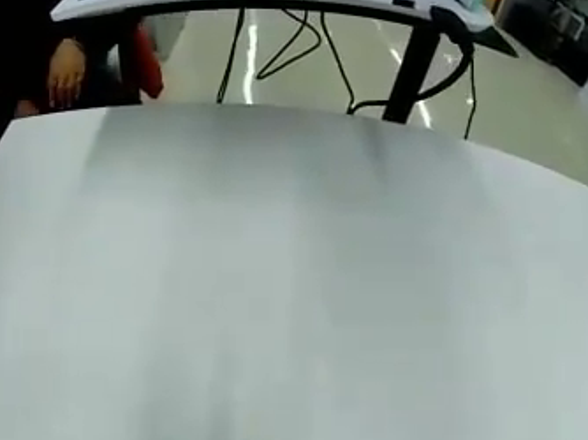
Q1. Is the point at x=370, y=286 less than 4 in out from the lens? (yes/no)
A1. no

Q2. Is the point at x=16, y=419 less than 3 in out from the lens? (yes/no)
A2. no

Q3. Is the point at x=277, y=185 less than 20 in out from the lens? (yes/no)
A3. yes

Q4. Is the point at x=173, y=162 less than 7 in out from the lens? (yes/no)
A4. no

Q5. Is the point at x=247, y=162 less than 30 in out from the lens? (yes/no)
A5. yes

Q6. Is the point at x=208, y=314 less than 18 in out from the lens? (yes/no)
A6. yes

